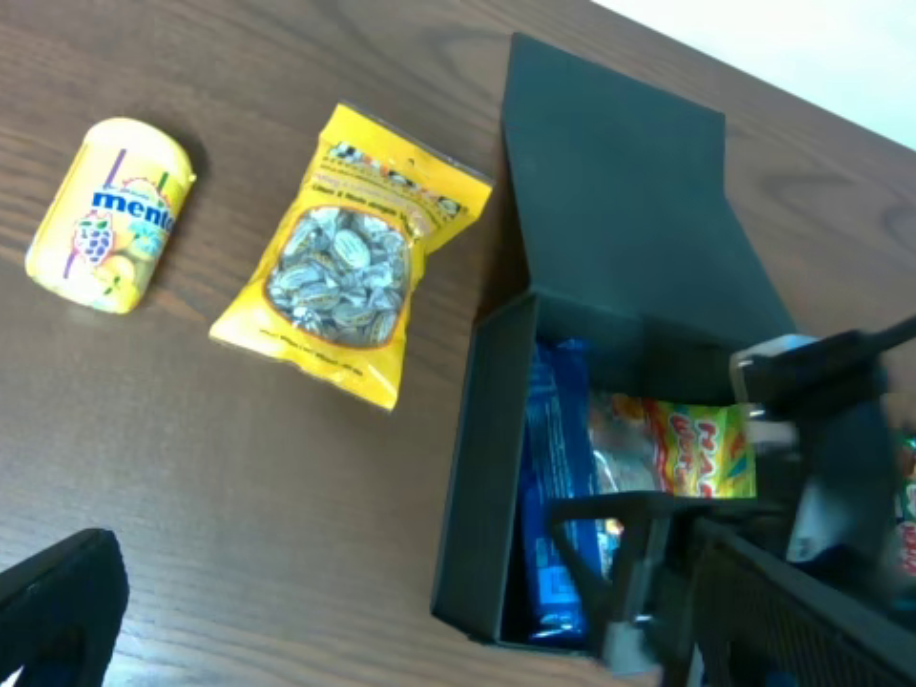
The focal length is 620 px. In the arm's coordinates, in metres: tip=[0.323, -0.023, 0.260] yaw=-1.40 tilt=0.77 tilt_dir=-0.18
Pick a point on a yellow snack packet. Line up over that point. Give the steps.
Yellow snack packet: pixel (388, 201)
Going straight down, the gripper lands at: (249, 520)
Offset right in the picture ≈ 0.064 m
Offset up in the picture ≈ 0.182 m
Picture right, in the arm's axes = (cos(yaw), sin(yaw)) = (cos(-1.40), sin(-1.40)) = (0.170, -0.985)
Picture up, in the arm's axes = (-sin(yaw), cos(yaw)) = (0.985, 0.170)
Move = offset right * picture right + offset up * picture up = 0.064 * (0.170, -0.985) + 0.182 * (0.985, 0.170) = (0.190, -0.032) m
Goal = tip + move = (0.323, -0.023) + (0.190, -0.032) = (0.513, -0.055) m
Length of the move = sqrt(0.190^2 + (-0.032)^2) = 0.193 m
Lined up before the move (within 0.02 m)? 0.193 >= 0.02, so no
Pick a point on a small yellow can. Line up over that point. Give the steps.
Small yellow can: pixel (107, 222)
Going straight down, the gripper lands at: (249, 520)
Offset right in the picture ≈ -0.082 m
Offset up in the picture ≈ 0.142 m
Picture right, in the arm's axes = (cos(yaw), sin(yaw)) = (cos(-1.40), sin(-1.40)) = (0.170, -0.985)
Picture up, in the arm's axes = (-sin(yaw), cos(yaw)) = (0.985, 0.170)
Move = offset right * picture right + offset up * picture up = -0.082 * (0.170, -0.985) + 0.142 * (0.985, 0.170) = (0.126, 0.105) m
Goal = tip + move = (0.323, -0.023) + (0.126, 0.105) = (0.449, 0.082) m
Length of the move = sqrt(0.126^2 + 0.105^2) = 0.164 m
Lined up before the move (within 0.02 m)? 0.164 >= 0.02, so no
